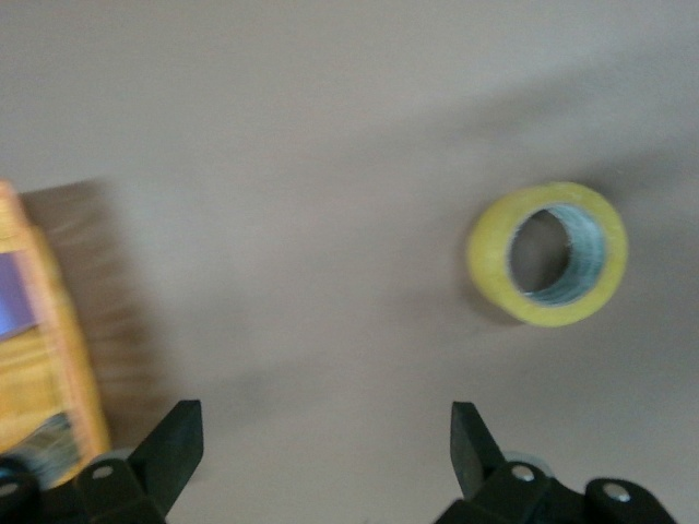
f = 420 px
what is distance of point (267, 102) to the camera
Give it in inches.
~14 inches
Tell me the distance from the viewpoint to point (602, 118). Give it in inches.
~14 inches
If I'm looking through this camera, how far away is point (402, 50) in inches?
~14 inches
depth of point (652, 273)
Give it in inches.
~15 inches
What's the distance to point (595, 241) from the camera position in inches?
~14 inches
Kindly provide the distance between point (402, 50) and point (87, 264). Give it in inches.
~13 inches
